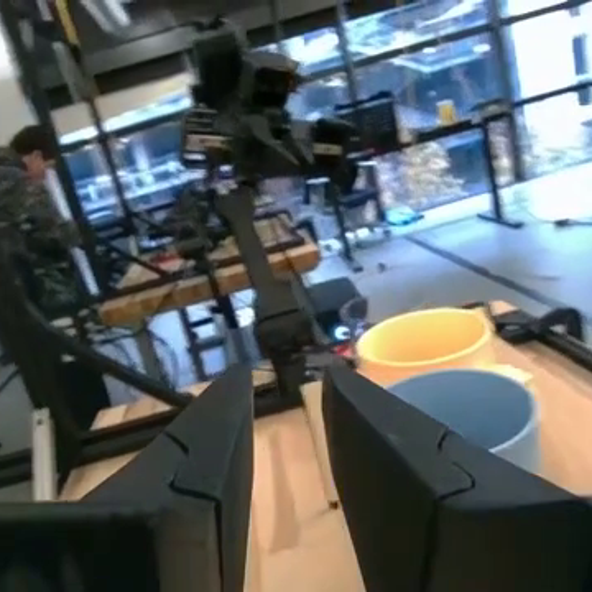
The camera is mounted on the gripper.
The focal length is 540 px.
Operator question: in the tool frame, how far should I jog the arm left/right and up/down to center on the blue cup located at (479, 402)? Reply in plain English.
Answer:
To center the blue cup located at (479, 402) on the tool axis, the gripper moves 4.1 inches to the right and 3.5 inches down.
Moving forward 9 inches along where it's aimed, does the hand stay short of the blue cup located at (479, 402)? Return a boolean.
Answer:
False
